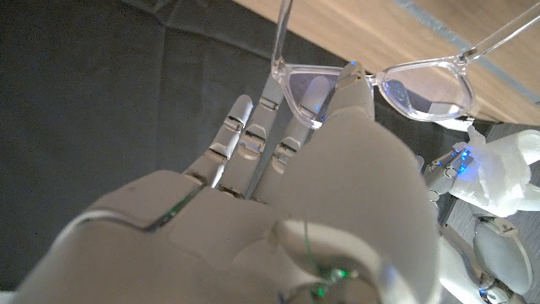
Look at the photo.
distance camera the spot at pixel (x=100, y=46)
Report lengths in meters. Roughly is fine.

I'd say 0.42 meters.

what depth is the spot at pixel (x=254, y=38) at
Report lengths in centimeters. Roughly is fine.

It's about 48 centimeters away.

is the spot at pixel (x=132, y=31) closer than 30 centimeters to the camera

No.

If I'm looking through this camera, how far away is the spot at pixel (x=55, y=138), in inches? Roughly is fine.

Maybe 18 inches.

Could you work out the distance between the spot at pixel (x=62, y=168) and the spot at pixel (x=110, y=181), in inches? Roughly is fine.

My estimate is 4 inches.

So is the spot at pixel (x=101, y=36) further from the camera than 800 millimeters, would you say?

No.

